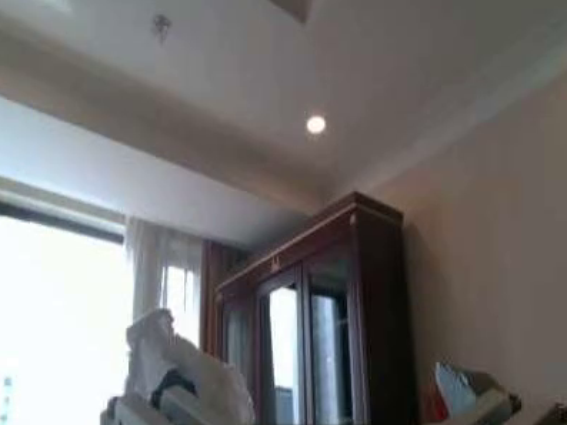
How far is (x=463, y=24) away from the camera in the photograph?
2332mm

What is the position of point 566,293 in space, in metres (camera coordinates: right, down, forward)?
(1.282, 0.274, 2.049)

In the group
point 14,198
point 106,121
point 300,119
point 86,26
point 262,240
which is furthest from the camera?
point 262,240

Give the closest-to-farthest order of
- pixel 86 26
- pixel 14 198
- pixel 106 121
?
pixel 86 26 → pixel 106 121 → pixel 14 198

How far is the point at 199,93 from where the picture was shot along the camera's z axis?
2.757 meters

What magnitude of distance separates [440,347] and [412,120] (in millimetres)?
1079

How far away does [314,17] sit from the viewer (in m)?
2.301

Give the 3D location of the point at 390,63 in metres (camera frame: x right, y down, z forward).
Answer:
(0.595, -0.618, 2.559)

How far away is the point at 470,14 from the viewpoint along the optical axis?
2.288 m

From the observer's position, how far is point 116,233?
12.502 ft

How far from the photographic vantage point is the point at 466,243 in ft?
8.296

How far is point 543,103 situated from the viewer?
2.333 m

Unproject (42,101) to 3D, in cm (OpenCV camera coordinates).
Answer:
(-124.3, -42.8, 243.6)

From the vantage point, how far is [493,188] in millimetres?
2459

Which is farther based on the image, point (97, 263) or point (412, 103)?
point (97, 263)

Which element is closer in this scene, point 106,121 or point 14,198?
point 106,121

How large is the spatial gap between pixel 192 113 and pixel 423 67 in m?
1.394

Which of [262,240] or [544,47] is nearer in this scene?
[544,47]

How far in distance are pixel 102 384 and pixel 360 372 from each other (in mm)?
2021

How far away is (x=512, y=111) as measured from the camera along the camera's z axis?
97.31 inches

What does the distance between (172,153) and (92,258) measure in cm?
126.1

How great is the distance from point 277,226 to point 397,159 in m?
1.017

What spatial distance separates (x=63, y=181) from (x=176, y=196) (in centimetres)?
71.8
